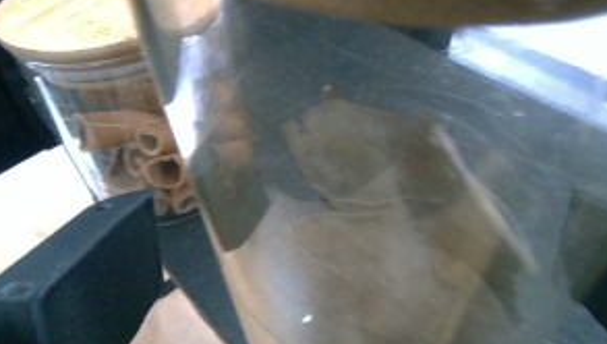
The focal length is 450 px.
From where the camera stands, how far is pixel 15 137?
115.0 cm

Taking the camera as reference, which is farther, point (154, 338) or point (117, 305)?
point (154, 338)

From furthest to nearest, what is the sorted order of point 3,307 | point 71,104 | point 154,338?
point 154,338 → point 71,104 → point 3,307

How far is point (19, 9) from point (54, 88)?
3.1 centimetres

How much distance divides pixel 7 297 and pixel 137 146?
12.0 centimetres

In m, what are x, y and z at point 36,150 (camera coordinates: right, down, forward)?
(-0.692, -0.056, 1.203)

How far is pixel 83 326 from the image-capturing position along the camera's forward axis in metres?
0.069

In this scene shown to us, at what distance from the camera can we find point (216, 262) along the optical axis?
0.180 meters

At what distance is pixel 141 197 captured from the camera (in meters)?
0.088

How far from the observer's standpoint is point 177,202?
19.0cm

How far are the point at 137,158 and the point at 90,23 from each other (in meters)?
0.054

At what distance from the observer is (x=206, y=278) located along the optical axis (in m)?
0.175

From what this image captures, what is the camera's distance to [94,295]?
0.072 m

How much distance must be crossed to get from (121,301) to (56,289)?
0.062 feet

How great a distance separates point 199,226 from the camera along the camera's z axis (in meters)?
0.193

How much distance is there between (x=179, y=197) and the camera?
189 millimetres

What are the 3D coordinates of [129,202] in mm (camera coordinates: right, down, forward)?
(-33, 6, 88)

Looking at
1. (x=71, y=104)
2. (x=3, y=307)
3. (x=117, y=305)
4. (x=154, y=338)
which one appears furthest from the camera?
(x=154, y=338)

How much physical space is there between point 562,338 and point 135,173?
0.548 feet

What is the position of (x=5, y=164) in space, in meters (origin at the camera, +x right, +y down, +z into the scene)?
(-0.748, -0.018, 1.166)

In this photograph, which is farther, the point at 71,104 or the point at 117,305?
the point at 71,104

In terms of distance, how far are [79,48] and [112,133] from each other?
4.0cm
